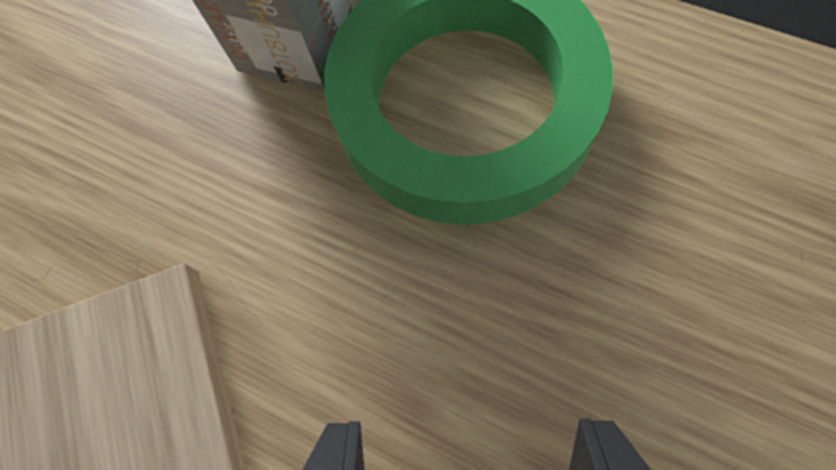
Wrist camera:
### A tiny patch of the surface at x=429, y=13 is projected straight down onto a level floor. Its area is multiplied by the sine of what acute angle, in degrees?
0 deg

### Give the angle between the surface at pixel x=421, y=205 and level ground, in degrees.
90 deg

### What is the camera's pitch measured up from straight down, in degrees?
19 deg

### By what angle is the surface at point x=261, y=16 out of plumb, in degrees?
0 deg

